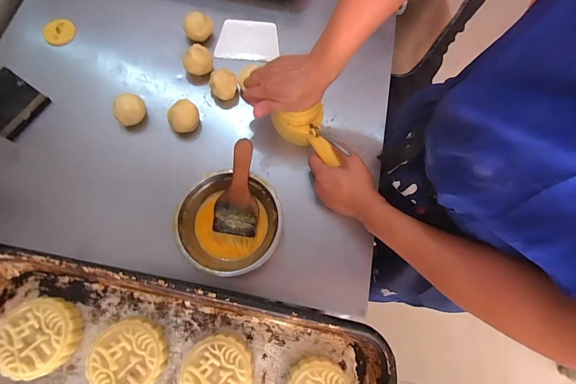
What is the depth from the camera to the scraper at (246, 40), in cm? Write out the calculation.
Edge pixels: (215, 46), (279, 50)
Physical size across the view: about 13.5 cm
Size in the image = sqrt((279 - 215)^2 + (50 - 46)^2) = 64 px
Focal length: about 330 px
Distance from the camera = focal length * physical size / size in the image = 330 * 13.5 / 64 = 69.6 cm
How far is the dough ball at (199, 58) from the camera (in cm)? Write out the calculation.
Edge pixels: (197, 43), (197, 76)
Physical size across the view: about 6.5 cm
Size in the image = 76 - 43 = 33 px
Distance from the camera = focal length * physical size / size in the image = 330 * 6.5 / 33 = 65.0 cm
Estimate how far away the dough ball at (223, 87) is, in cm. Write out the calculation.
Edge pixels: (223, 68), (223, 102)
Physical size across the view: about 6.5 cm
Size in the image = 102 - 68 = 34 px
Distance from the camera = focal length * physical size / size in the image = 330 * 6.5 / 34 = 63.1 cm
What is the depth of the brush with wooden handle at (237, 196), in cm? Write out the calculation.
Edge pixels: (242, 138), (233, 235)
Physical size across the view: about 16.0 cm
Size in the image = sqrt((242 - 233)^2 + (235 - 138)^2) = 97 px
Distance from the camera = focal length * physical size / size in the image = 330 * 16.0 / 97 = 54.4 cm
